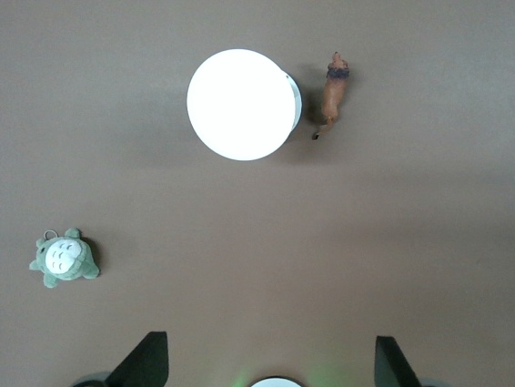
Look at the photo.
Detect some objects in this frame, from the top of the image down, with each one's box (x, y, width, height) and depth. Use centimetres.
1. white round lamp: [187, 49, 114, 111], 37.6 cm
2. brown animal figurine: [312, 52, 37, 88], 51.0 cm
3. green plush toy: [29, 229, 70, 59], 60.2 cm

